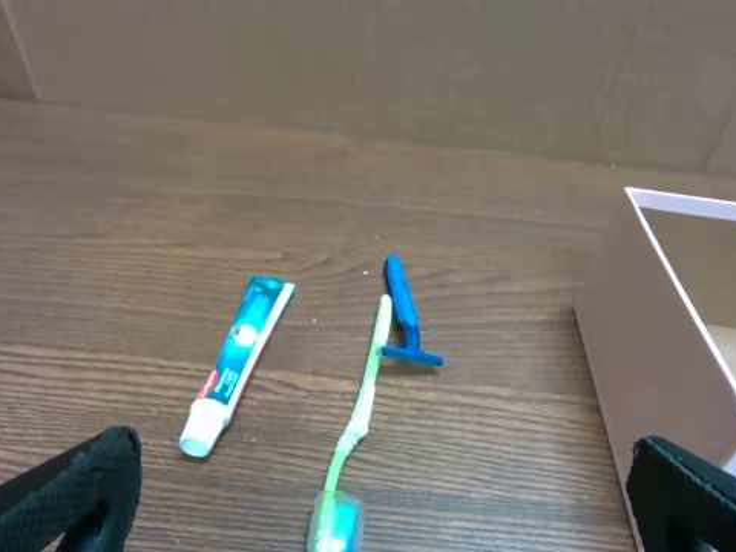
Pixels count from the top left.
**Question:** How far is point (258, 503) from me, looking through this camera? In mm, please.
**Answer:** Maybe 245 millimetres.

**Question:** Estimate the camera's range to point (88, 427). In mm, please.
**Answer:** It's 273 millimetres away.

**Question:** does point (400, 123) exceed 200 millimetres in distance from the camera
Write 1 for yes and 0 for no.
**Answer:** 1

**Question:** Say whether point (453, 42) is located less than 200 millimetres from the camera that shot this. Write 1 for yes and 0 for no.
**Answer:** 0

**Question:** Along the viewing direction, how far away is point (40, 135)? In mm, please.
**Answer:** 546 millimetres from the camera.

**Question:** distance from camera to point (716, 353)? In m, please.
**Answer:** I'd estimate 0.203 metres.

